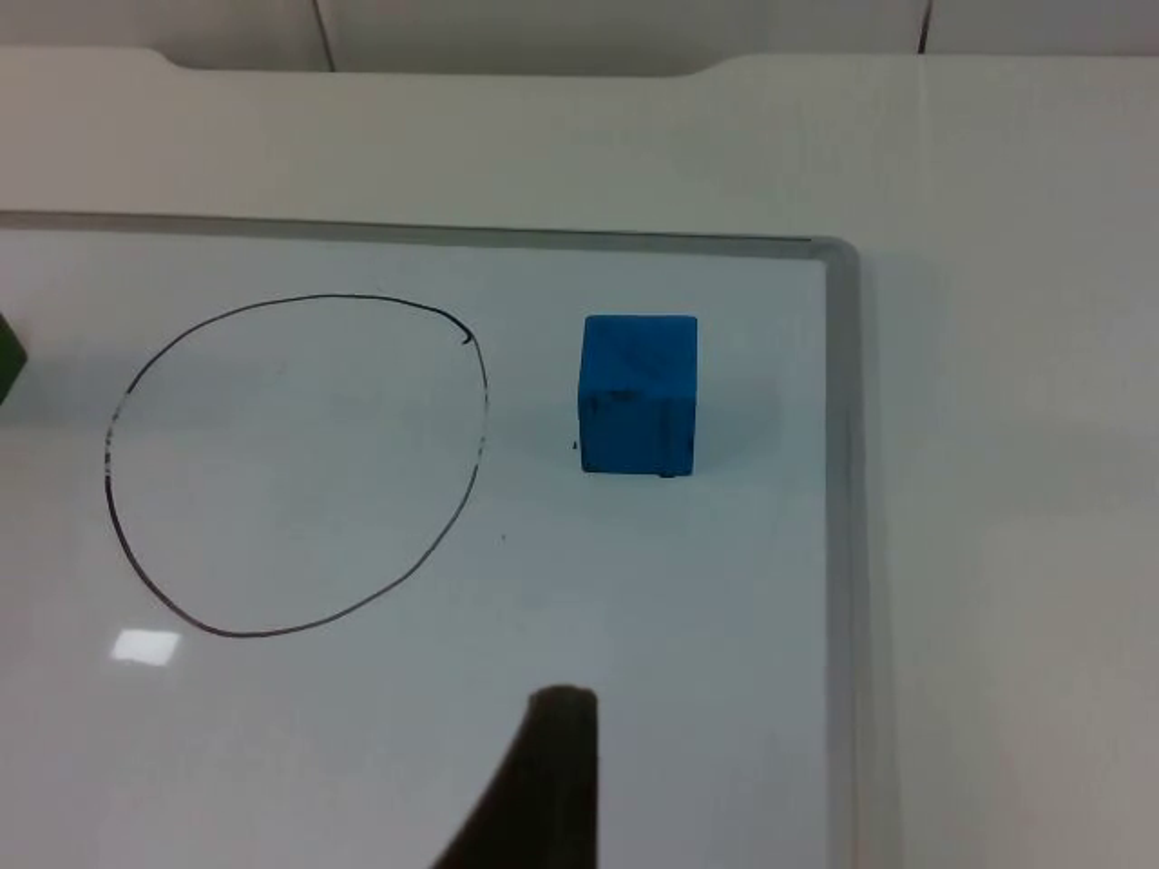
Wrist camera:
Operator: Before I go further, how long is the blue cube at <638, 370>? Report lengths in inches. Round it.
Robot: Approximately 3 inches.
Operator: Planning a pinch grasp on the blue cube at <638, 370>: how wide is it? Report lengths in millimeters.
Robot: Somewhere near 46 millimeters.
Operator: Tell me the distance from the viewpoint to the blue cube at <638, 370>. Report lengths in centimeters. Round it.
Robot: Estimated at 44 centimeters.
